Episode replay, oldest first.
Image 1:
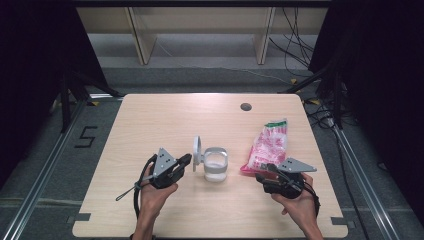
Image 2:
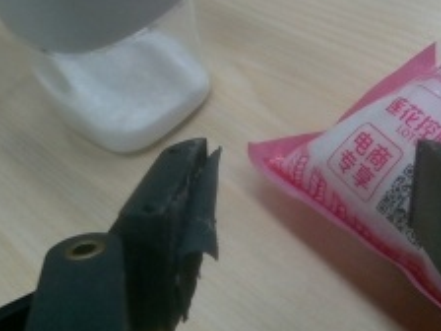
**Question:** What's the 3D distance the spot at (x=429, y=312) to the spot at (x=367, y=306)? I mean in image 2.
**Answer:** ~24 mm

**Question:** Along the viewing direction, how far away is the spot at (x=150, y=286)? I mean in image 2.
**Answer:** ~73 mm

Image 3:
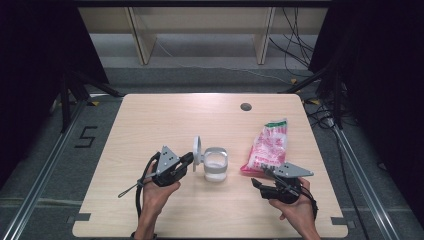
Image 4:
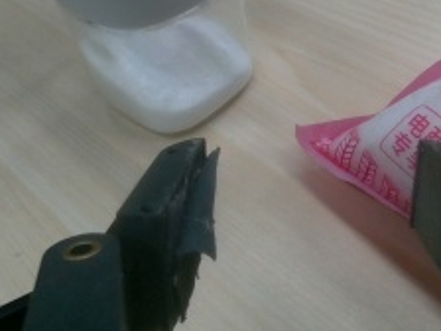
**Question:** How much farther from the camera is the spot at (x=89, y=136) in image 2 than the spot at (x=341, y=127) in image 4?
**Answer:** 48 mm

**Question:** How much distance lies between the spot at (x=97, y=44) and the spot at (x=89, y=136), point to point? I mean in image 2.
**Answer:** ~71 mm

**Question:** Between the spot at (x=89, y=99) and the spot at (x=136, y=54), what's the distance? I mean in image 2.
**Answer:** ~32 mm

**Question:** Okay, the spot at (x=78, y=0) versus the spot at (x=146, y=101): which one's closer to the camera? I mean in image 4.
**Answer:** The spot at (x=78, y=0)

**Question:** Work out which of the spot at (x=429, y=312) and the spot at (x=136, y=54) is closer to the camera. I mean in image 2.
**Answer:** The spot at (x=429, y=312)

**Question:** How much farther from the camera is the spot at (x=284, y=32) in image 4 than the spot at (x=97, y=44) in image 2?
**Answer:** 92 mm

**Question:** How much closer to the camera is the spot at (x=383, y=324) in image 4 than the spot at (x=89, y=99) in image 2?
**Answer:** 48 mm

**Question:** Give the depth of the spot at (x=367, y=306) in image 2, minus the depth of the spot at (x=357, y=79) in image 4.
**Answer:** -64 mm

